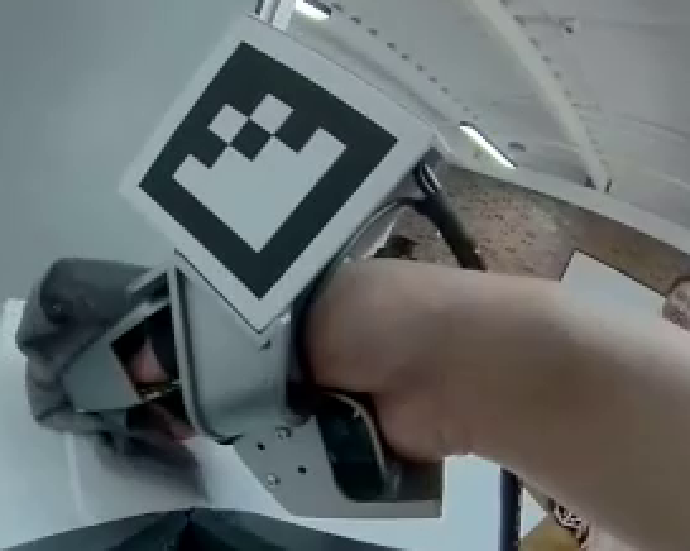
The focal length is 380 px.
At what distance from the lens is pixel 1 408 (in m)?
0.132

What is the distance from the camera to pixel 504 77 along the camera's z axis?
3242mm

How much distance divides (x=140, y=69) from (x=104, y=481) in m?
0.538

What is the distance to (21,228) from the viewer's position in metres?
0.392

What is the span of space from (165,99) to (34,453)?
0.531 m

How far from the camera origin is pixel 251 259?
10.4 centimetres

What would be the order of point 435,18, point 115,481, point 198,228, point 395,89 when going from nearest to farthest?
point 198,228
point 115,481
point 435,18
point 395,89

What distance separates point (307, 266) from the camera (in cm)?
10.3

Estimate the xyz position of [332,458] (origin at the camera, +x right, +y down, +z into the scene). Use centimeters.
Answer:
(-0.2, 6.5, 13.2)

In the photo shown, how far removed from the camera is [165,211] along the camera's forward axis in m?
0.106

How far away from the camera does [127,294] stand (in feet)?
0.412

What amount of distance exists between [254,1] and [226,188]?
2.035ft

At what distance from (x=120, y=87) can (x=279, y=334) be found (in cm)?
52.1

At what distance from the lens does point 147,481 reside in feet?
0.494

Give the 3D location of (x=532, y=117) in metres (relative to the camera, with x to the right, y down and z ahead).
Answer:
(1.871, -1.492, 3.741)

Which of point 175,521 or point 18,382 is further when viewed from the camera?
point 18,382

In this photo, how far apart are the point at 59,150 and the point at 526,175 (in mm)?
5334

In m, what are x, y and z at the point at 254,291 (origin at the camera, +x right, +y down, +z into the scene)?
(-0.025, 0.004, 0.104)

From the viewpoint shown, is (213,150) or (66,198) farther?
(66,198)

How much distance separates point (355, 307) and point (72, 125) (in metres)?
0.505

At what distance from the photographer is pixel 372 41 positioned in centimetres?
335.2

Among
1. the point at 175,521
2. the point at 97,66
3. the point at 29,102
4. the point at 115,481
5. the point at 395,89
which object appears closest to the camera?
the point at 175,521

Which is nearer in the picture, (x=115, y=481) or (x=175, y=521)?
(x=175, y=521)
